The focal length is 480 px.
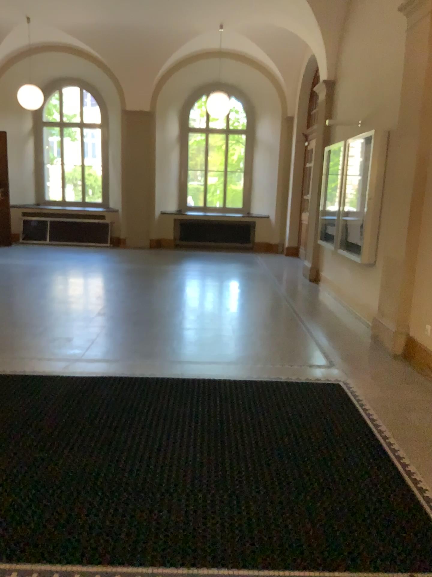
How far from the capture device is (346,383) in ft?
12.7

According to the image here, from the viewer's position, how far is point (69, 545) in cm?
203

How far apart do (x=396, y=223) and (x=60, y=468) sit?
11.9ft

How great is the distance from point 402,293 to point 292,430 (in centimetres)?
202

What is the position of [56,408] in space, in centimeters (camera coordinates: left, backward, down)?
(107, -327, 85)

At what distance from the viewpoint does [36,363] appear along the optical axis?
406cm

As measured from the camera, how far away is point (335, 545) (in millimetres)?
2076

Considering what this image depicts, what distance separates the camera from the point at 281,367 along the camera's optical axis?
416 centimetres

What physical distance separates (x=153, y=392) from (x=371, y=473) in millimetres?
1630

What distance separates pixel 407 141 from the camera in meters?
4.44

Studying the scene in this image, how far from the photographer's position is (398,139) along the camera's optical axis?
466 cm

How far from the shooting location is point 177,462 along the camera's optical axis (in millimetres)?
2668

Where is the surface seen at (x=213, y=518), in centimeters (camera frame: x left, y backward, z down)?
(1, -221, 108)

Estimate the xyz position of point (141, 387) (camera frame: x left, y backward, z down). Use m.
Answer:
(0.55, -3.66, 0.80)

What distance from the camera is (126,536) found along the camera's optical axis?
6.84 ft

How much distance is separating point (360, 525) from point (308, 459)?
55 cm

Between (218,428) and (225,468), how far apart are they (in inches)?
17.8

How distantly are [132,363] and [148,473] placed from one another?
166 centimetres
